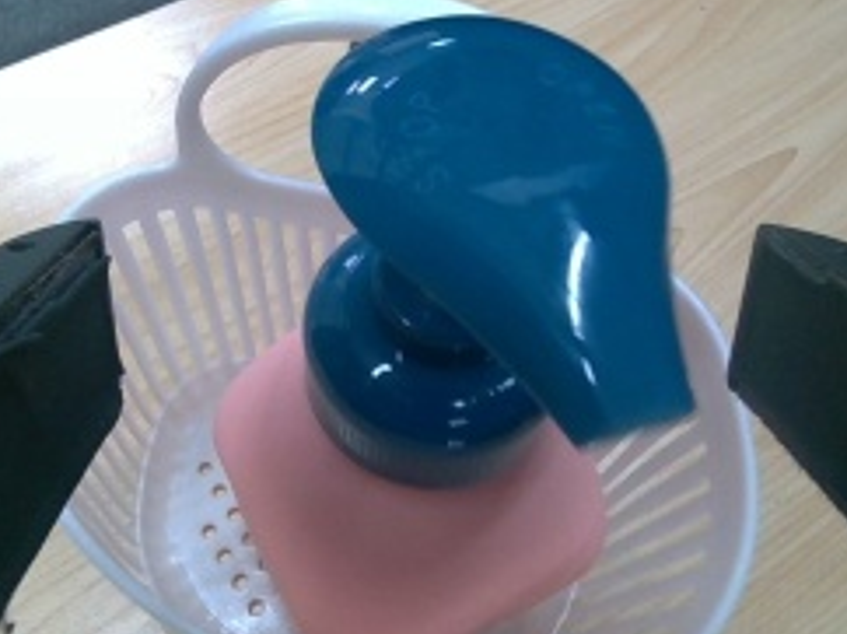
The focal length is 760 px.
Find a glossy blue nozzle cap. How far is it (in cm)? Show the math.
Pixel: (484, 134)
Edges: (445, 310), (642, 101)
Size in pixels = √((642 - 445)² + (310 - 101)²) = 287 px
Actual size ≈ 2.7 cm
Depth = focal length · actual size / size in pixels = 760 · 2.7 / 287 = 7.1 cm
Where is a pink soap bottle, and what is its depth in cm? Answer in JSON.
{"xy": [400, 544], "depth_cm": 11.6}
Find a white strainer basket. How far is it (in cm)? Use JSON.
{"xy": [222, 229], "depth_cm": 17.8}
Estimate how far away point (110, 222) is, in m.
0.17
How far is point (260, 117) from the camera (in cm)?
30.4
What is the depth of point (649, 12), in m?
0.35
